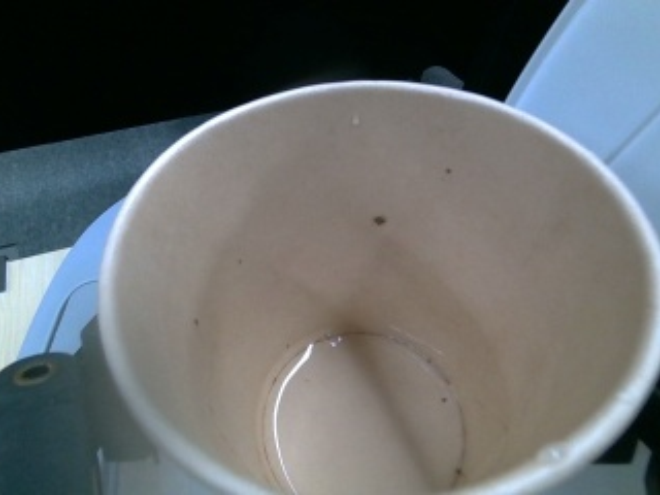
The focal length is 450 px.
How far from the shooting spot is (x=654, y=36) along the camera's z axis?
0.126 metres

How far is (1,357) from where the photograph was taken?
381mm

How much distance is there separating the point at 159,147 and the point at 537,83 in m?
1.515

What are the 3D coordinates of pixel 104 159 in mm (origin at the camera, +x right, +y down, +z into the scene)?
(-751, -292, 1448)

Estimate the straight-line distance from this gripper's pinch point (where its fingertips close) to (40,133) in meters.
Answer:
1.456

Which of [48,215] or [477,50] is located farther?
[477,50]

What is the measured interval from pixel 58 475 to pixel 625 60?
16.5 centimetres

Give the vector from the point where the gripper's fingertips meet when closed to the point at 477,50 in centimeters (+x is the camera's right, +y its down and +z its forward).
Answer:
(47.6, -64.9, 136.8)

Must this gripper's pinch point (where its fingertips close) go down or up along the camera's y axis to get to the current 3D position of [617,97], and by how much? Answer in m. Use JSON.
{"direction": "up", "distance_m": 0.051}

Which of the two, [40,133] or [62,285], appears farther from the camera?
[40,133]

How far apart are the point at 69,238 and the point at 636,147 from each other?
1.403m

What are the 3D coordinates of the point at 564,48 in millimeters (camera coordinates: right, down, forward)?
(79, -68, 156)

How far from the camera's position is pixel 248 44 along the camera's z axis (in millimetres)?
1290

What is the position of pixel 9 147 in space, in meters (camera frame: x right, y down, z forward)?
(-0.936, -0.292, 1.251)

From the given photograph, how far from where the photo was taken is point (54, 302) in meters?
0.151

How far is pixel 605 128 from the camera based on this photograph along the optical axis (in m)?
0.143

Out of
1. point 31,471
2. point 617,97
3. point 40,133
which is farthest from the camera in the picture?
point 40,133

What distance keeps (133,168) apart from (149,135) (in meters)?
0.166

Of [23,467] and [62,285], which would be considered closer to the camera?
[23,467]

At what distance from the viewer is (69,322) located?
144 millimetres

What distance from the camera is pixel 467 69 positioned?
1.573 metres

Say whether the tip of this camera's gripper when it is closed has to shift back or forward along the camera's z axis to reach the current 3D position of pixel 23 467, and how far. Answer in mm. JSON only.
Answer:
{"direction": "back", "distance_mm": 65}

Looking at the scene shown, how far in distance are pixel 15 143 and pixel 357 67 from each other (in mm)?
1083

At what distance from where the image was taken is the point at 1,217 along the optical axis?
1273 mm

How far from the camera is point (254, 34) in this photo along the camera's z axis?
4.169ft

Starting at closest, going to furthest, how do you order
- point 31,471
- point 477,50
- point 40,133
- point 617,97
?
point 31,471, point 617,97, point 40,133, point 477,50

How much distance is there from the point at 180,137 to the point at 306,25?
57.2 cm
